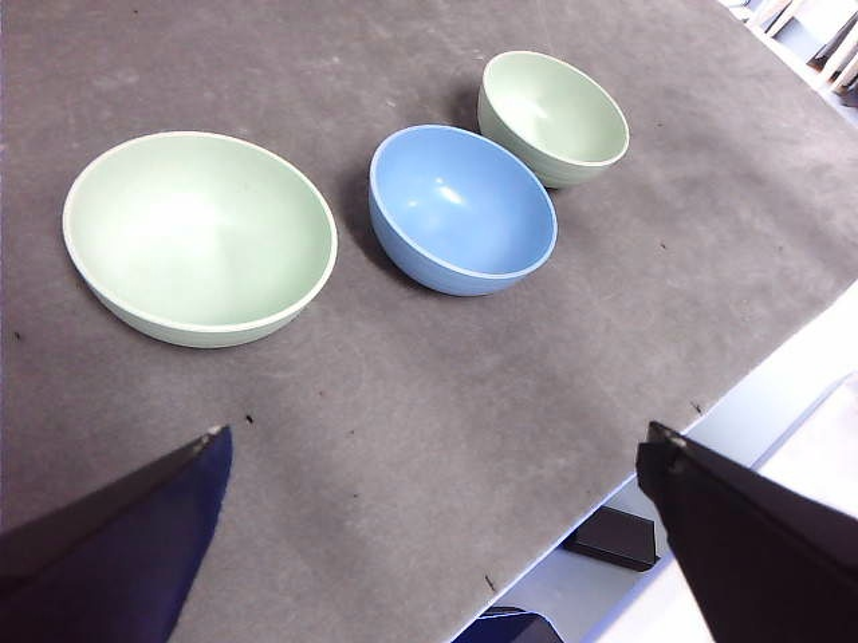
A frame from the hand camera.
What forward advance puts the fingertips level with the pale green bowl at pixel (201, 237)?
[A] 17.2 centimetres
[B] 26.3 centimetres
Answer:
B
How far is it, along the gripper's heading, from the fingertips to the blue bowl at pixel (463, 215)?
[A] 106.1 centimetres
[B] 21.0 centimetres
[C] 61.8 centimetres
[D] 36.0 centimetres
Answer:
D
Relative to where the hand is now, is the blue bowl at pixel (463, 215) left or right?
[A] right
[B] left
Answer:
A
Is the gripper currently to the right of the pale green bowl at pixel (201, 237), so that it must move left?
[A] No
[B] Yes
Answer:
B
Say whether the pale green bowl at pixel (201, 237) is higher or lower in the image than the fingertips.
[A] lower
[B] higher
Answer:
B
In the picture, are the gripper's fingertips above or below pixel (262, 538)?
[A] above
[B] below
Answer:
A
